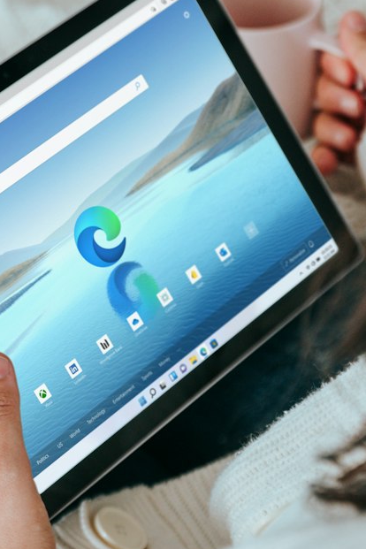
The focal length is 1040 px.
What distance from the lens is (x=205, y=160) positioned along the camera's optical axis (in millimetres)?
720

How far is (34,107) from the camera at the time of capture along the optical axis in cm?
66

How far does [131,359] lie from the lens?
27.0 inches

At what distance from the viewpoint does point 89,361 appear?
669mm

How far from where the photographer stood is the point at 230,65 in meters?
0.73

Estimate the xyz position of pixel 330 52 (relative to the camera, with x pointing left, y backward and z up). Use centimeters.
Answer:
(-11, -82, 17)

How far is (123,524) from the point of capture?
2.27 feet

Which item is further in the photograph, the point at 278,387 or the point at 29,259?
the point at 278,387

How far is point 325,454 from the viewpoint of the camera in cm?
54

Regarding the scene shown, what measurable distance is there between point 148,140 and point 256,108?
9 centimetres

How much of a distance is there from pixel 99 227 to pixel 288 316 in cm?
17

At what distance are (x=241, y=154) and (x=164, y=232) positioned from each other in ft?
0.27

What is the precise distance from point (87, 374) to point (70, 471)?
2.5 inches

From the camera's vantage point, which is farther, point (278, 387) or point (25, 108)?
point (278, 387)

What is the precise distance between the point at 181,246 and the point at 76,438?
0.15 meters

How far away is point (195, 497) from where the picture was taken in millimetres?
740

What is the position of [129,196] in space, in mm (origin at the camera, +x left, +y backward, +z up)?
(36, -690, 52)

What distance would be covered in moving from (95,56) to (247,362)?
0.28 m

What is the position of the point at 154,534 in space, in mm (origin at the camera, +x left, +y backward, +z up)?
(20, -712, -178)

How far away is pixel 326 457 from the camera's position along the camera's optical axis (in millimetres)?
531
